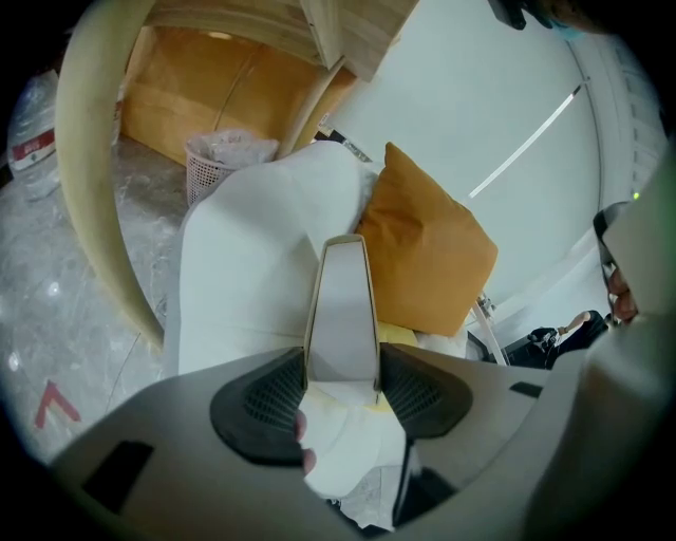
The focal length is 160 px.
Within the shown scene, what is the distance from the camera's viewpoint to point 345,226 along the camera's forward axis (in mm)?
314

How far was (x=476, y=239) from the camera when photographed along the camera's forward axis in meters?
0.335

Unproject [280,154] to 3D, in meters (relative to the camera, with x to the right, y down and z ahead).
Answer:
(-0.223, -0.433, 0.510)

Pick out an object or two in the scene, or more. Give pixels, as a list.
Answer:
- grey floor (41, 308)
- clear plastic bottle (27, 125)
- red label (32, 147)

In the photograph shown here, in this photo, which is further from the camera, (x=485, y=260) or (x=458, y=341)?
(x=458, y=341)

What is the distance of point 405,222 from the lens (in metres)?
0.285

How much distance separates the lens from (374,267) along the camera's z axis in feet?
0.989

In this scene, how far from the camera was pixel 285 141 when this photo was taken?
1.557 feet

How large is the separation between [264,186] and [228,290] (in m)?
0.127

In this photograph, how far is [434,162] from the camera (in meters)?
0.731

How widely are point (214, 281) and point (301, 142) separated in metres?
0.642

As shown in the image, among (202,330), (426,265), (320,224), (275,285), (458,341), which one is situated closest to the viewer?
(202,330)

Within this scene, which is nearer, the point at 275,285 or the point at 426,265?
the point at 275,285

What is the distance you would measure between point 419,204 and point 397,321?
0.880ft

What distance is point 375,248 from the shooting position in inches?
11.87

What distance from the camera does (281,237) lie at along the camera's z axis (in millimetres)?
175

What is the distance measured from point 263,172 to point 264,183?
20 millimetres

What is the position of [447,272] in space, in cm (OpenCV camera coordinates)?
(24.9, 0.7, 32.8)
